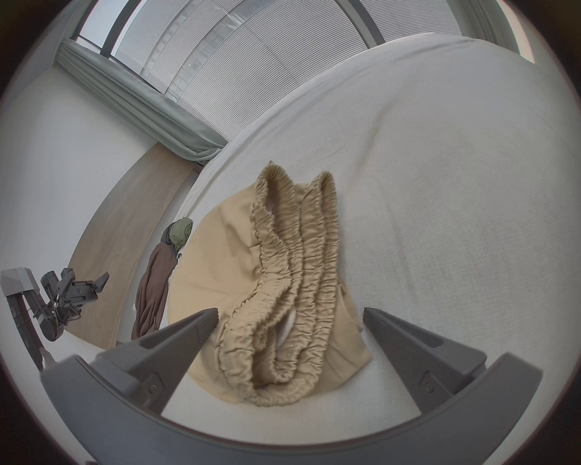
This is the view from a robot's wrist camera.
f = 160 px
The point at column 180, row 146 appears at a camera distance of 96.1 cm.
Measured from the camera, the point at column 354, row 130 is 16.9 cm away.
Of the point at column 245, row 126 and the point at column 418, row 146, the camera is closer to the point at column 418, row 146.
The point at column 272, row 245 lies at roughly 10.4 cm from the camera.
